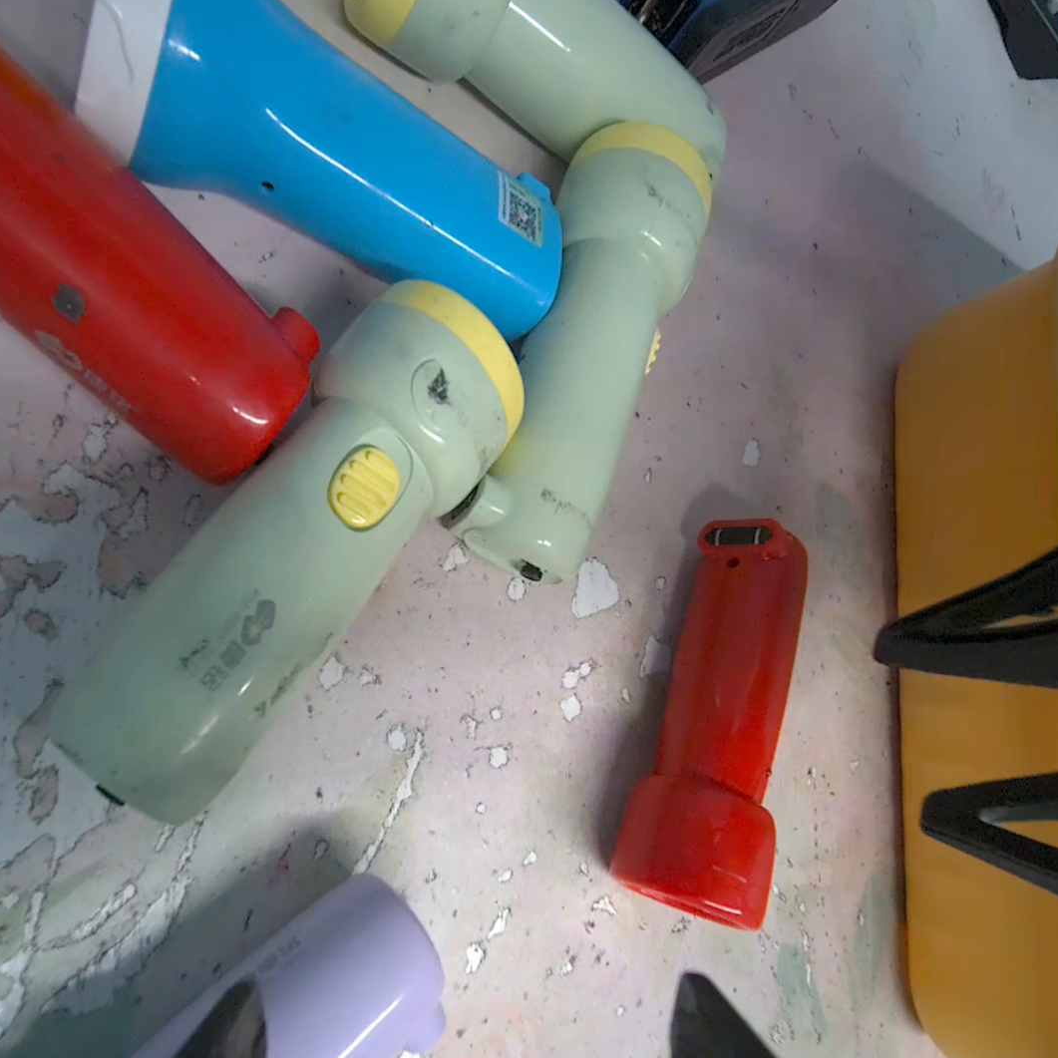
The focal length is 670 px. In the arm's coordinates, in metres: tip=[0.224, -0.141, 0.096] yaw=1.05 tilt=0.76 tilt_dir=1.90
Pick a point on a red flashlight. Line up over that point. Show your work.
Red flashlight: at (699, 827)
Going straight down, the gripper lands at: (285, 845)
Error right in the image ≈ 0.106 m
Error up in the image ≈ -0.002 m
Image right, in the arm's axes = (cos(yaw), sin(yaw)) = (cos(1.05), sin(1.05)) = (0.498, 0.867)
Image up, in the arm's axes = (-sin(yaw), cos(yaw)) = (-0.867, 0.498)
Move = error right × image right + error up × image up = 0.106 × (0.498, 0.867) + (-0.002) × (-0.867, 0.498) = (0.055, 0.091) m
New position = tip + move = (0.224, -0.141) + (0.055, 0.091) = (0.279, -0.050) m
Length of the move = √(0.055² + 0.091²) = 0.106 m
Lined up before moving (within 0.02 m)? 0.106 ≥ 0.02, so no
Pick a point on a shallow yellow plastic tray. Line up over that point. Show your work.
Shallow yellow plastic tray: at (1051, 1005)
Going straight down, the gripper lands at: (285, 845)
Error right in the image ≈ 0.263 m
Error up in the image ≈ -0.076 m
Image right, in the arm's axes = (cos(yaw), sin(yaw)) = (cos(1.05), sin(1.05)) = (0.498, 0.867)
Image up, in the arm's axes = (-sin(yaw), cos(yaw)) = (-0.867, 0.498)
Move = error right × image right + error up × image up = 0.263 × (0.498, 0.867) + (-0.076) × (-0.867, 0.498) = (0.197, 0.190) m
New position = tip + move = (0.224, -0.141) + (0.197, 0.190) = (0.421, 0.049) m
Length of the move = √(0.197² + 0.190²) = 0.274 m
Lined up before moving (within 0.02 m)? 0.274 ≥ 0.02, so no
